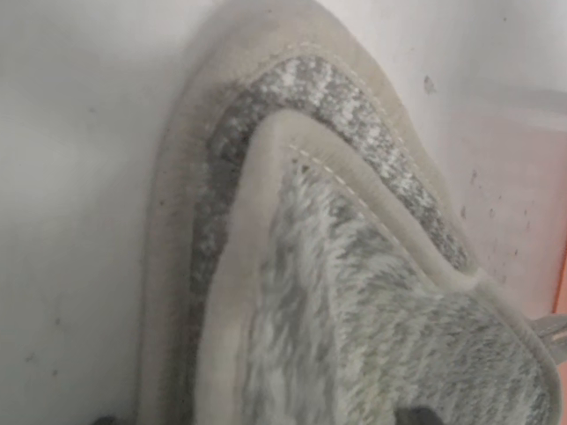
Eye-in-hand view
please estimate depth for the point at (268, 121)
Give it in centimeters.
10.1 centimeters.
Report the depth value at the point at (402, 6). Give it in centimeters.
15.2 centimeters.
Of the point at (371, 379) and the point at (174, 416), is the latter farther from the camera?
No.
Need depth of the point at (369, 113) from the camera. Give it in centimeters.
12.4 centimeters.
Give the depth of the point at (287, 186) relative to the camera. Give it in centimeters.
9.7 centimeters.
Can you estimate how far the point at (268, 121) is from the point at (100, 4) in centimeters?
3.5 centimeters.
what is distance of the point at (100, 4) to the camera
Give it in centimeters.
7.9 centimeters.
